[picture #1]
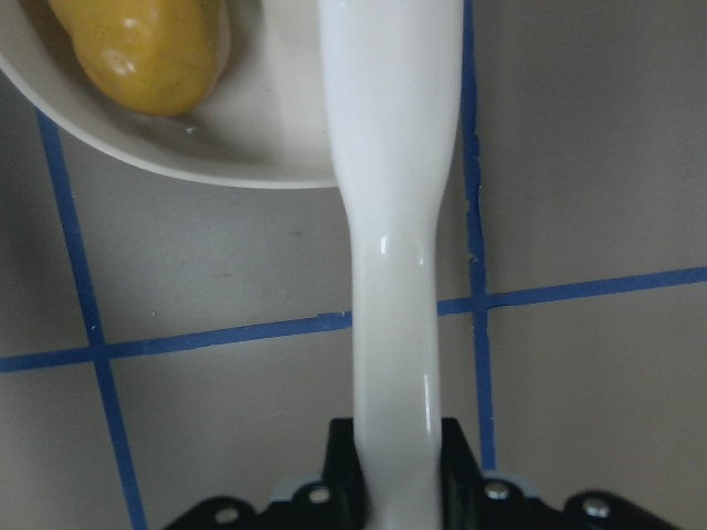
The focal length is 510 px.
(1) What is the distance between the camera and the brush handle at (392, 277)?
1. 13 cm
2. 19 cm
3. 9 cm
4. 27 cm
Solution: 1. 13 cm
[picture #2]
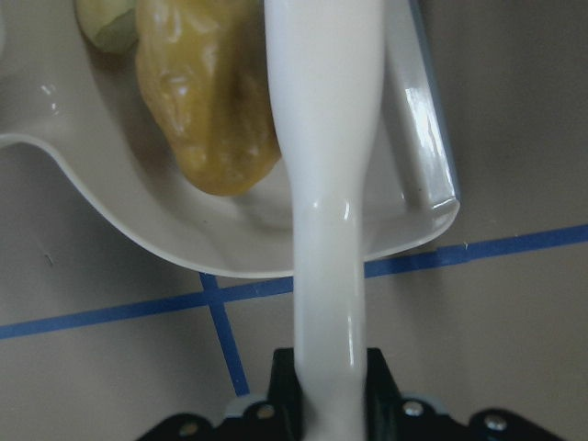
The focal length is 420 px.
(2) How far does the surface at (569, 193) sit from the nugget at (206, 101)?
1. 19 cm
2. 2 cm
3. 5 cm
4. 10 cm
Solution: 1. 19 cm
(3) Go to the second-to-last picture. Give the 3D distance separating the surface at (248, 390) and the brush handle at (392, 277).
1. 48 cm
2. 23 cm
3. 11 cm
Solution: 2. 23 cm
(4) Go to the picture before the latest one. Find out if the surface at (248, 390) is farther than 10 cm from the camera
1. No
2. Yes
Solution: 2. Yes
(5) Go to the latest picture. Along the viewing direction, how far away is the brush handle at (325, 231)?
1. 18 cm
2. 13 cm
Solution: 2. 13 cm
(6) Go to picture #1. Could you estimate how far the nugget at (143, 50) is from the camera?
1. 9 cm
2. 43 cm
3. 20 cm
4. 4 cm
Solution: 3. 20 cm
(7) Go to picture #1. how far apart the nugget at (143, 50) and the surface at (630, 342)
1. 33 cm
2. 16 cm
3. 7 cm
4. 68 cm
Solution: 1. 33 cm
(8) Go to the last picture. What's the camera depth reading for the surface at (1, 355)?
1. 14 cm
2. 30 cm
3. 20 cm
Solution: 2. 30 cm
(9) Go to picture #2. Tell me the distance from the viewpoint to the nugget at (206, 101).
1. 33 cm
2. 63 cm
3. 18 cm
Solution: 3. 18 cm
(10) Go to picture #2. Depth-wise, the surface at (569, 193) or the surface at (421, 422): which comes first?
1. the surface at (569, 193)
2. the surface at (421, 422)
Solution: 2. the surface at (421, 422)
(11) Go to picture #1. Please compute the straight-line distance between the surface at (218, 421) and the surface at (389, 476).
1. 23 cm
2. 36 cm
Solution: 1. 23 cm
